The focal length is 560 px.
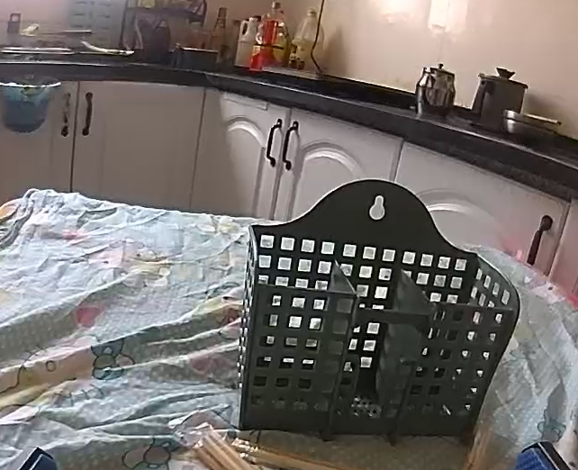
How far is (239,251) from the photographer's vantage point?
0.659 metres

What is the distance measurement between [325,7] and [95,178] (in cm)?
113.0

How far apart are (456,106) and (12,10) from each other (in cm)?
155.4

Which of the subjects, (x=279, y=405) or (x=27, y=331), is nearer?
(x=279, y=405)

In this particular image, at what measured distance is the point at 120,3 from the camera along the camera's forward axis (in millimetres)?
1941

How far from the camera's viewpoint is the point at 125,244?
615 mm

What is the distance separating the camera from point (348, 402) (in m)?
0.351

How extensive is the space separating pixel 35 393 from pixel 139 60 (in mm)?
1727

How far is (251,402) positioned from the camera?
1.118 ft

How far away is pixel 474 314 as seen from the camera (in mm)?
340

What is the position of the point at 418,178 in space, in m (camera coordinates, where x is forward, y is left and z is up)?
(1.084, -0.256, 0.115)

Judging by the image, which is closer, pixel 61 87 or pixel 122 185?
pixel 61 87

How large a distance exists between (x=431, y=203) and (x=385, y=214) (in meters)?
0.703

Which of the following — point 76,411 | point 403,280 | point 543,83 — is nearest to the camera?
point 76,411

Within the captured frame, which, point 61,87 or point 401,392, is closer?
point 401,392

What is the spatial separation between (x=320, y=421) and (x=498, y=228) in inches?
27.32

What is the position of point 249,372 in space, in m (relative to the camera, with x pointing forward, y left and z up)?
(0.333, 0.024, -0.084)

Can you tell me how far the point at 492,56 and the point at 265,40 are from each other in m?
0.835

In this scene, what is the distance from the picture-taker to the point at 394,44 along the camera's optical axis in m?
1.817

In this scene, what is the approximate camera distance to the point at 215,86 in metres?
1.673

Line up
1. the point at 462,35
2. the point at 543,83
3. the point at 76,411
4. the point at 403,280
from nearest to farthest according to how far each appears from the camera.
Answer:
the point at 76,411 < the point at 403,280 < the point at 543,83 < the point at 462,35

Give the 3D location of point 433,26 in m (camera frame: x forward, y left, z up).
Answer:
(1.682, -0.466, 0.687)

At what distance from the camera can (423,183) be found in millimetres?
1071
